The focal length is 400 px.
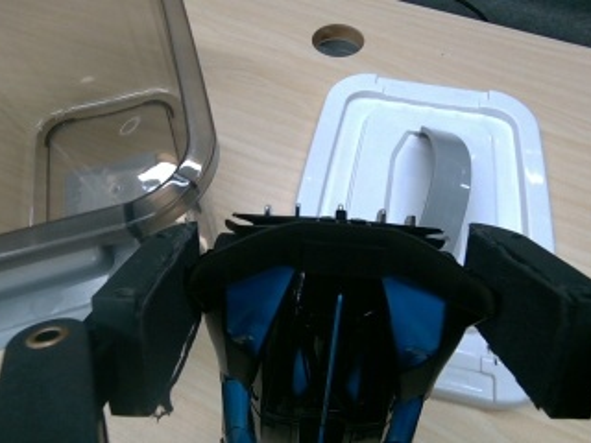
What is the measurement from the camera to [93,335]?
0.066m

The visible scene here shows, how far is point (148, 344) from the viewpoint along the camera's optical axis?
6.8cm

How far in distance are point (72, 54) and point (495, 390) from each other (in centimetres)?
37.4

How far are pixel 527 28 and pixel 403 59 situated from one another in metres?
1.323

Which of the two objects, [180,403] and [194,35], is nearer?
[180,403]

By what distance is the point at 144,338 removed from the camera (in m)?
0.067

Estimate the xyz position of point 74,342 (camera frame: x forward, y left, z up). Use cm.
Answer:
(6.1, 3.4, -1.8)

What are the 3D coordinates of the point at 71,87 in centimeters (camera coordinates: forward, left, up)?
(33.6, 18.9, 11.3)

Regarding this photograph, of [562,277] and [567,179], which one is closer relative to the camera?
[562,277]

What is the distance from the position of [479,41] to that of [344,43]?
0.416ft

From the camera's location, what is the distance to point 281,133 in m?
0.324

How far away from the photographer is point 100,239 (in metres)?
0.137

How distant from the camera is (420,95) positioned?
331 mm

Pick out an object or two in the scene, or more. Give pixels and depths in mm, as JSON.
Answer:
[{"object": "smooth white plastic lid", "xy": [460, 174], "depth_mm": 245}]

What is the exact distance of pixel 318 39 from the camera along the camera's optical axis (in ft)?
1.295

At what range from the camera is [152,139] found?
0.324 metres

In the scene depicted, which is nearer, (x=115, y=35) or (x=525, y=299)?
(x=525, y=299)

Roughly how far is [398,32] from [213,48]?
17.8cm
